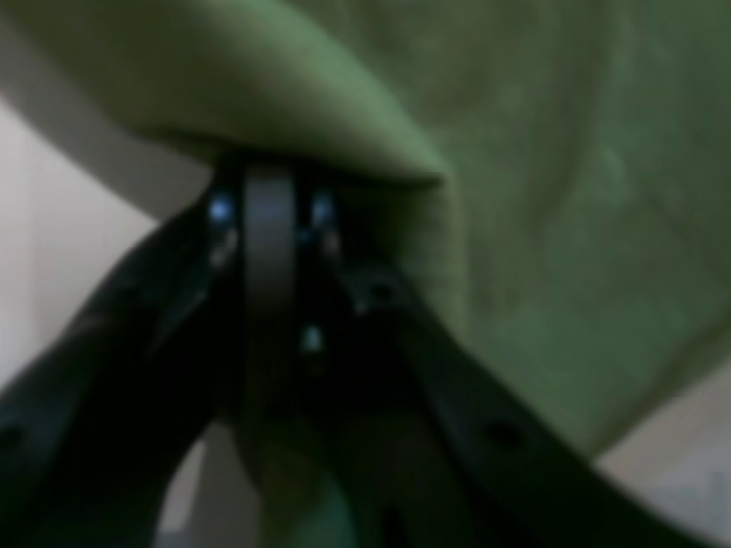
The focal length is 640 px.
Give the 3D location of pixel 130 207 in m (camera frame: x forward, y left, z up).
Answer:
(0.112, 0.043, 0.012)

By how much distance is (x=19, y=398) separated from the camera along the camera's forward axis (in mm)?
63

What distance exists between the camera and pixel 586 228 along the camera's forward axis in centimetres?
16.4

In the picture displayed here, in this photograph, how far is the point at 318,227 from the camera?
0.099 m

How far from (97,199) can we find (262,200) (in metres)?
0.036

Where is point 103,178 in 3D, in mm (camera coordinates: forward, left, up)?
(109, 48, 17)

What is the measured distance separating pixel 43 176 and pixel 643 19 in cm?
15.2

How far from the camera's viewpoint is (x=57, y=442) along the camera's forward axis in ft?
0.191

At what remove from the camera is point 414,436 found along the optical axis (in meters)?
0.074

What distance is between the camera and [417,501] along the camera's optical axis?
7.4 centimetres

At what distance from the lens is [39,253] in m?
0.106

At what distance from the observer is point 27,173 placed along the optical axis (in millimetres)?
103

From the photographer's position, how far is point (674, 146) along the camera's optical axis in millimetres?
177

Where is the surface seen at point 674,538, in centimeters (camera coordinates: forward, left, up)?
(5.8, -2.5, -2.1)
